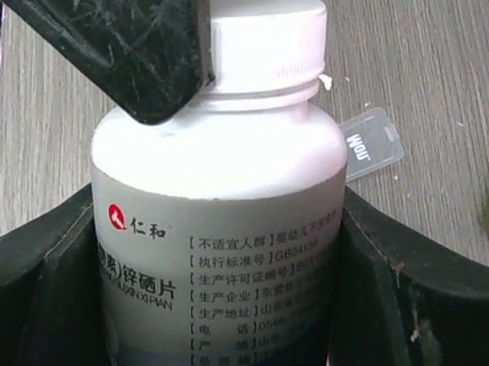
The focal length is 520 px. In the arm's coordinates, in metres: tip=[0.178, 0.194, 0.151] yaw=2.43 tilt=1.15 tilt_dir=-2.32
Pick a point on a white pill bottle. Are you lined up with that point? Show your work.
White pill bottle: pixel (220, 198)
Spot straight below the gripper: (218, 181)
Gap right in the image ≈ -0.003 m
Gap up in the image ≈ -0.012 m
Image right, in the arm's axes = (cos(yaw), sin(yaw)) = (cos(2.43), sin(2.43)) = (-0.757, 0.653)
Image up, in the arm's axes = (-sin(yaw), cos(yaw)) = (-0.653, -0.757)
Move = gap right * image right + gap up * image up = -0.003 * (-0.757, 0.653) + (-0.012) * (-0.653, -0.757) = (0.010, 0.007) m
Goal = tip + move = (0.178, 0.194) + (0.010, 0.007) = (0.188, 0.201) m
Distance to move = sqrt(0.010^2 + 0.007^2) = 0.012 m
Lined up (within 0.02 m)? 0.012 < 0.02, so yes
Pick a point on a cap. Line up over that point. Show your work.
Cap: pixel (267, 39)
Spot straight below the gripper: (218, 181)
Gap right in the image ≈ 0.004 m
Gap up in the image ≈ 0.014 m
Image right, in the arm's axes = (cos(yaw), sin(yaw)) = (cos(2.43), sin(2.43)) = (-0.757, 0.653)
Image up, in the arm's axes = (-sin(yaw), cos(yaw)) = (-0.653, -0.757)
Move = gap right * image right + gap up * image up = 0.004 * (-0.757, 0.653) + 0.014 * (-0.653, -0.757) = (-0.012, -0.008) m
Goal = tip + move = (0.178, 0.194) + (-0.012, -0.008) = (0.166, 0.186) m
Distance to move = sqrt((-0.012)^2 + (-0.008)^2) = 0.014 m
Lined up already (within 0.02 m)? 0.014 < 0.02, so yes
